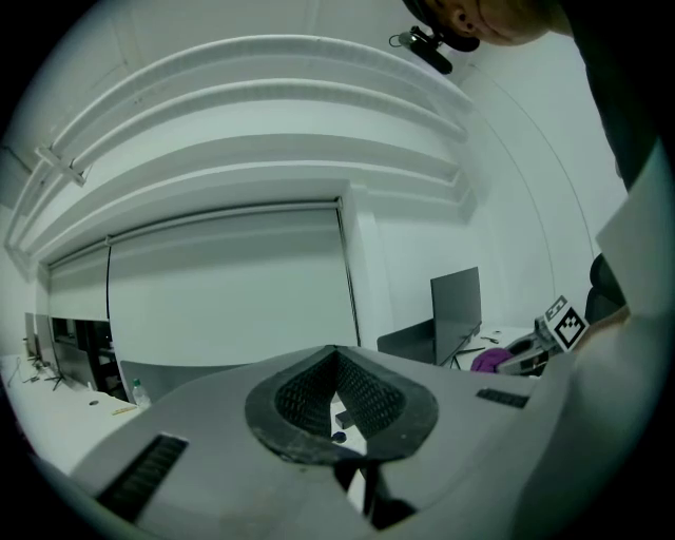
pixel column 475, row 193 depth from viewpoint ... 37.8 in
distance from camera to pixel column 467, row 290 ... 26.7 in
estimated depth of pixel column 396, row 182 ... 36.1 in
camera range to pixel column 350, row 212 ... 33.3 in
